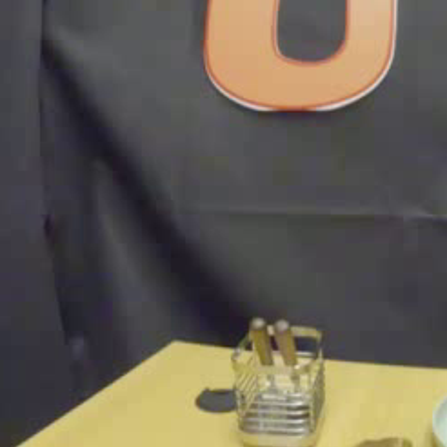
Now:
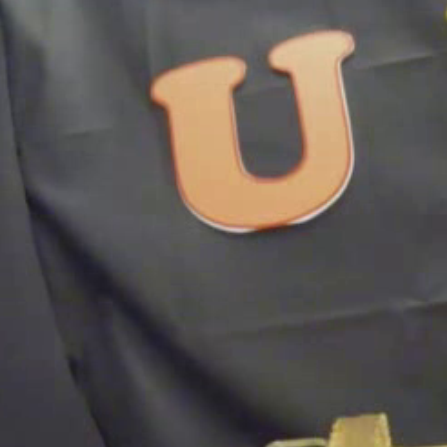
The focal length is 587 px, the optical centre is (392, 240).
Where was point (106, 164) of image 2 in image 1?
[133, 27]
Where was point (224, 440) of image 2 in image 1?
[191, 330]
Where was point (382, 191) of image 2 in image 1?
[413, 96]
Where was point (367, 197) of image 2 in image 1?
[398, 99]
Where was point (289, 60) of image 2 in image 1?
out of view
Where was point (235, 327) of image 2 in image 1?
[227, 214]
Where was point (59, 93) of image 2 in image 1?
out of view
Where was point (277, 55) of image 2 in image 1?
out of view
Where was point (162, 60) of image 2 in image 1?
out of view
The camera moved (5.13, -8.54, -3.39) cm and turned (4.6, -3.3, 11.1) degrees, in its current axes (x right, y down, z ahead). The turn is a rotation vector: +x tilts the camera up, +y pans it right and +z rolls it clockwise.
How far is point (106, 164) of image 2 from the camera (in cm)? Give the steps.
In image 1: (133, 27)
Lens distortion: too large to triangulate
Estimated depth: about 81.9 cm
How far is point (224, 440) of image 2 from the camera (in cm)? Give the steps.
In image 1: (191, 330)
Lens distortion: too large to triangulate
Estimated depth: about 86.8 cm
